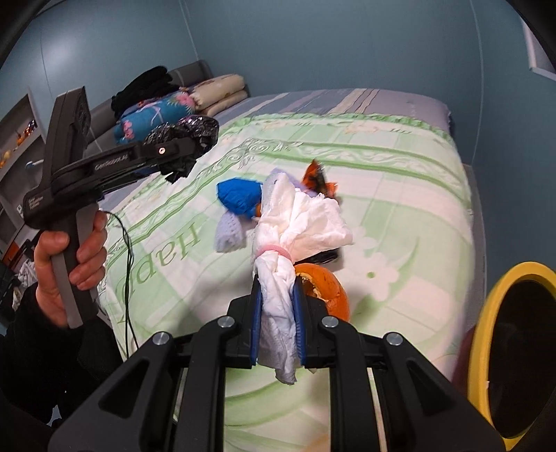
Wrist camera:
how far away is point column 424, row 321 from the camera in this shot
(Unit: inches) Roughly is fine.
Around 7in
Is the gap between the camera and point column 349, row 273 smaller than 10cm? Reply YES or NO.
NO
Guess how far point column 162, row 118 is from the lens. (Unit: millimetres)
Around 1223mm
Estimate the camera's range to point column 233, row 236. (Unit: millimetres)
Around 352mm
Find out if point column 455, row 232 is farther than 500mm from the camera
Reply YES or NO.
NO
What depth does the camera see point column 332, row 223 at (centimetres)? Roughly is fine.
Around 16cm
